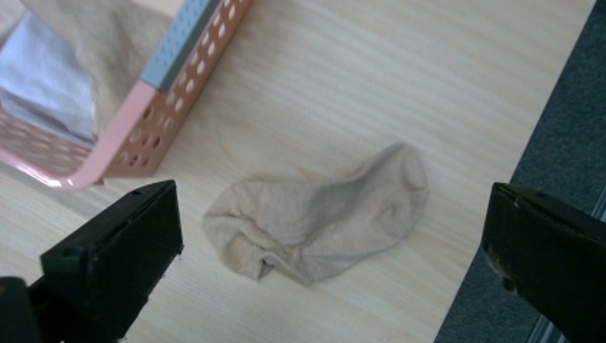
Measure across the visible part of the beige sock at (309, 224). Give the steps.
True size ≈ 16.1 cm
Edge pixels: (215, 248), (427, 195)
Size in the image = √((427 - 215)² + (248 - 195)²) = 219 px
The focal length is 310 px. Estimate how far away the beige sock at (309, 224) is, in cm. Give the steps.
Distance = focal length × true size / size in the image = 310 × 16.1 / 219 = 22.8 cm
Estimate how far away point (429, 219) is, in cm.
22.9
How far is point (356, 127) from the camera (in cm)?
23.4
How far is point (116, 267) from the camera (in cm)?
6.2
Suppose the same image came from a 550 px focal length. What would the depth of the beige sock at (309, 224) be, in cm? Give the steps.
Distance = focal length × true size / size in the image = 550 × 16.1 / 219 = 40.4 cm
